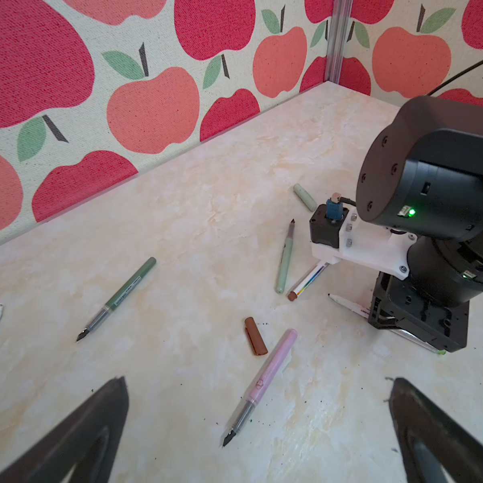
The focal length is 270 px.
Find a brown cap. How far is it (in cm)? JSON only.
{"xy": [259, 347], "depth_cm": 29.3}
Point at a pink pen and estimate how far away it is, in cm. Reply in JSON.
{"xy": [256, 393], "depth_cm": 26.5}
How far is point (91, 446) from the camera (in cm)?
7.8
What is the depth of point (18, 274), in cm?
37.3
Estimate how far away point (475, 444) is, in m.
0.06
